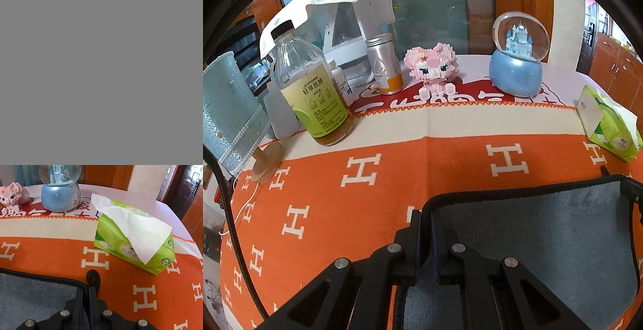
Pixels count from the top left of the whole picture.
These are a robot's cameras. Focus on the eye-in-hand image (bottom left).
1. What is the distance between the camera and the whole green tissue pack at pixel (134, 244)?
Approximately 137 mm.
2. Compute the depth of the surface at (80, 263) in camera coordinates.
Approximately 184 mm.
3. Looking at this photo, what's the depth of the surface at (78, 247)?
Approximately 205 mm.
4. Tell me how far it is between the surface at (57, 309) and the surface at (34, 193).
Approximately 405 mm.
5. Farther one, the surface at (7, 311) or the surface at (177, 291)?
The surface at (177, 291).
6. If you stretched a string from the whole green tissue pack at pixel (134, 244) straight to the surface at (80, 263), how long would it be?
Approximately 92 mm.
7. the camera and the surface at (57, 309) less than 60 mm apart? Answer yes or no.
No.
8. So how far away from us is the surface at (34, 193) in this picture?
Approximately 336 mm.
